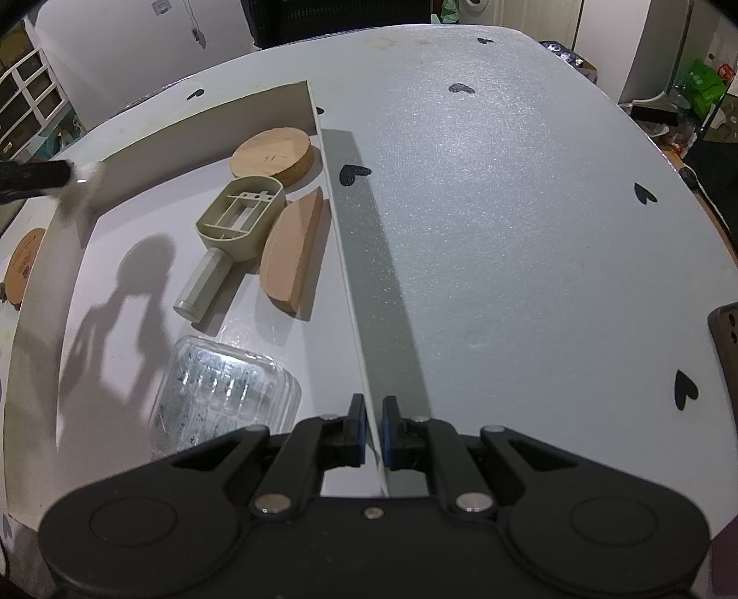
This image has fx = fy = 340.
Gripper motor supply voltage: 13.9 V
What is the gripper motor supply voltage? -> 13.9 V
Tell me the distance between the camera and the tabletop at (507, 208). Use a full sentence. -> The estimated depth of the tabletop at (507, 208) from the camera is 218 mm.
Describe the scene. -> A shallow white box sits on a pale table decorated with dark hearts. Inside it are a round wooden piece, a curved wooden piece, a pale green plastic item with a handle and a clear plastic container. A dark gripper is in the foreground, and parts of a room show in the background.
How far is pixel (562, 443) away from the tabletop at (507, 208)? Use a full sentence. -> From pixel (562, 443) to the tabletop at (507, 208) it is 157 mm.
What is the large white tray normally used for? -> Holding or carrying things
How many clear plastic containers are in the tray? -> There is one clear plastic container in the tray.
